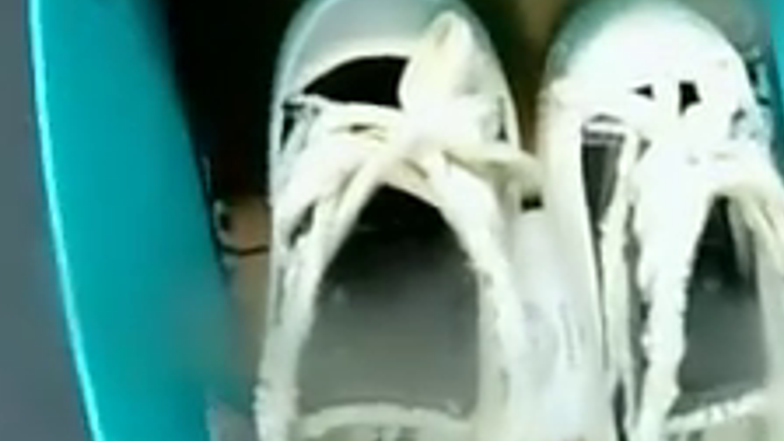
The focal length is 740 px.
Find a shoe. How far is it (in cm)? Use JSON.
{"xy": [400, 166], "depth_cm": 23.4}
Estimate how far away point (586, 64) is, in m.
0.273
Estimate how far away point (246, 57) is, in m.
0.300
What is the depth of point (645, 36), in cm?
26.4
